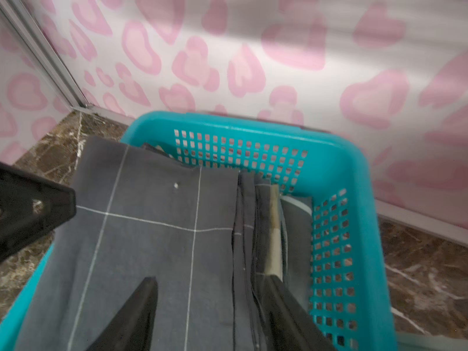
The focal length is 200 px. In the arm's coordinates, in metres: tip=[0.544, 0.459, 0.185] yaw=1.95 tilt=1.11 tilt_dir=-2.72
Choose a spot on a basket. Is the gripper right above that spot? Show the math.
Basket: pixel (315, 165)
Going straight down, the gripper lands at: (217, 309)
Error right in the image ~ 0.118 m
Error up in the image ~ 0.131 m
Image right, in the arm's axes = (cos(yaw), sin(yaw)) = (cos(1.95), sin(1.95)) = (-0.370, 0.929)
Image up, in the arm's axes = (-sin(yaw), cos(yaw)) = (-0.929, -0.370)
Move = error right * image right + error up * image up = 0.118 * (-0.370, 0.929) + 0.131 * (-0.929, -0.370) = (-0.165, 0.061) m
New position = tip + move = (0.544, 0.459) + (-0.165, 0.061) = (0.379, 0.520) m
Distance to move = sqrt((-0.165)**2 + 0.061**2) = 0.176 m
Lined up (within 0.02 m)? 0.176 >= 0.02, so no
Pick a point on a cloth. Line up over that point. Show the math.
Cloth: pixel (296, 206)
Going straight down, the gripper lands at: (217, 309)
Error right in the image ~ 0.098 m
Error up in the image ~ 0.102 m
Image right, in the arm's axes = (cos(yaw), sin(yaw)) = (cos(1.95), sin(1.95)) = (-0.370, 0.929)
Image up, in the arm's axes = (-sin(yaw), cos(yaw)) = (-0.929, -0.370)
Move = error right * image right + error up * image up = 0.098 * (-0.370, 0.929) + 0.102 * (-0.929, -0.370) = (-0.131, 0.053) m
New position = tip + move = (0.544, 0.459) + (-0.131, 0.053) = (0.413, 0.512) m
Distance to move = sqrt((-0.131)**2 + 0.053**2) = 0.141 m
Lined up before the move (within 0.02 m)? 0.141 >= 0.02, so no
